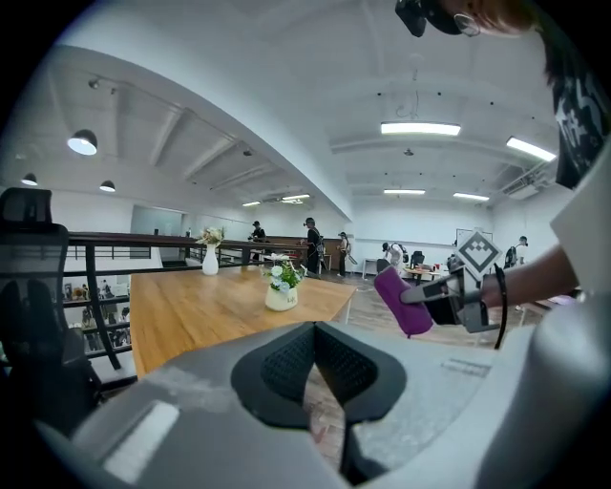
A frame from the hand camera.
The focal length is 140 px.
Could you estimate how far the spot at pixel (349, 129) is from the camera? 2.429 metres
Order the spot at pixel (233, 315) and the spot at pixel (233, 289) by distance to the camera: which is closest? the spot at pixel (233, 315)
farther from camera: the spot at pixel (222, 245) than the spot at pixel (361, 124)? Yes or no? no
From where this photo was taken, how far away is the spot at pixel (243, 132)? 1.197 metres
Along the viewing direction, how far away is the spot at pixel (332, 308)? 0.567 metres
